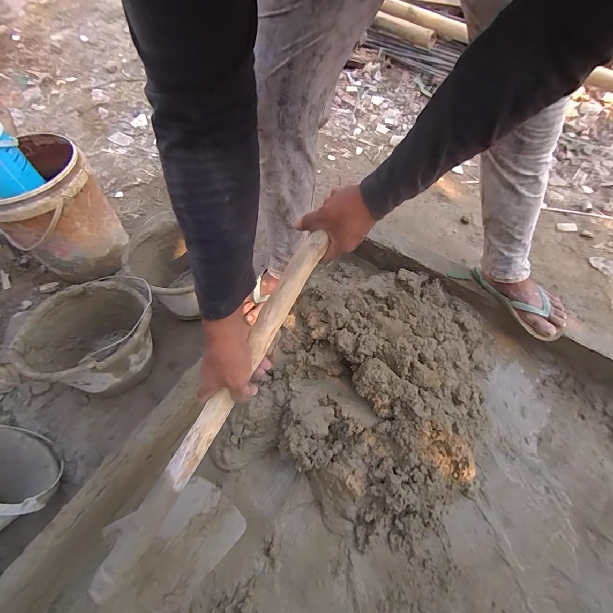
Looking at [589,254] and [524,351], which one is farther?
[589,254]

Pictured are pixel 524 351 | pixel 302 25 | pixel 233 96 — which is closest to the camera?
pixel 233 96

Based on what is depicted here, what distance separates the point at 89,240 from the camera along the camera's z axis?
97.7 cm

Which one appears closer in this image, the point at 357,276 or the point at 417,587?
the point at 417,587

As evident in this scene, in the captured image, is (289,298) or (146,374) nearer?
(289,298)

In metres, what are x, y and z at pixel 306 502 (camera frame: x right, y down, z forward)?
(-0.001, 0.483, 0.799)

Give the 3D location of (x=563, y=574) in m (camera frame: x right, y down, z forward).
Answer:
(0.575, 0.599, 0.733)

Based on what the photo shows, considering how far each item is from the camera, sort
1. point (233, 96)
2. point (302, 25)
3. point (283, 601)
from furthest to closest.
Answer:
point (283, 601)
point (302, 25)
point (233, 96)

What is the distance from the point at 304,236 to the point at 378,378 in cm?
37.5

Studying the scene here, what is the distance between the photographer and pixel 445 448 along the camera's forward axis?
75.0 centimetres

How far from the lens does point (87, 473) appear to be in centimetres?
82.9

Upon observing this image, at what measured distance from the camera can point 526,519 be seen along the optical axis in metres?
0.784

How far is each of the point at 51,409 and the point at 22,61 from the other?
222.8cm

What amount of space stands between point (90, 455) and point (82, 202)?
693 millimetres

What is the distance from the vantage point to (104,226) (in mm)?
1006

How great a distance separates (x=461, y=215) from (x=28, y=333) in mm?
1404

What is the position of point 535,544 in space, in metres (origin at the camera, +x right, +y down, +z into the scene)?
(0.533, 0.554, 0.763)

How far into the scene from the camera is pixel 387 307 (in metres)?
0.904

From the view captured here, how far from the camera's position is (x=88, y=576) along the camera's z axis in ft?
2.423

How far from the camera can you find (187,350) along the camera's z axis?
98.3 centimetres

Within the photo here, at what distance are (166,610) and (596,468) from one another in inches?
38.76

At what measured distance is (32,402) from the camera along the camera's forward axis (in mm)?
895

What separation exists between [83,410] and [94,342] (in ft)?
0.627
